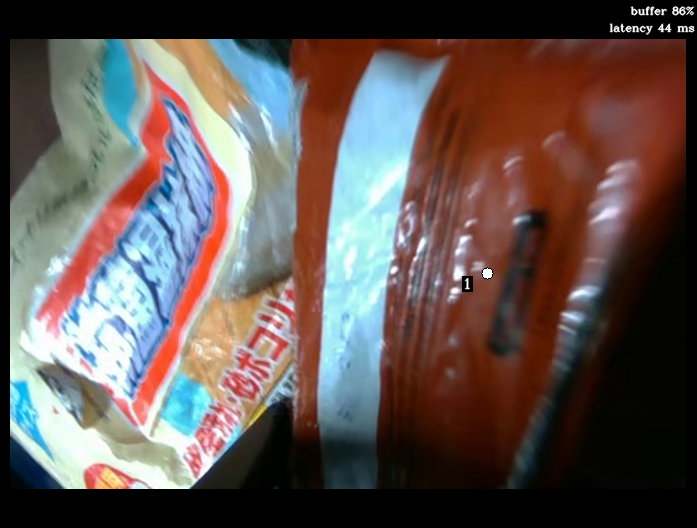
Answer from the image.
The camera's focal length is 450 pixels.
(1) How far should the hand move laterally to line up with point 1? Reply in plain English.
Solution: That's 1.8cm to the right.
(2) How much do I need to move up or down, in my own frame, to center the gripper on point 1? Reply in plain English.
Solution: Moving 4.2cm up aligns it.
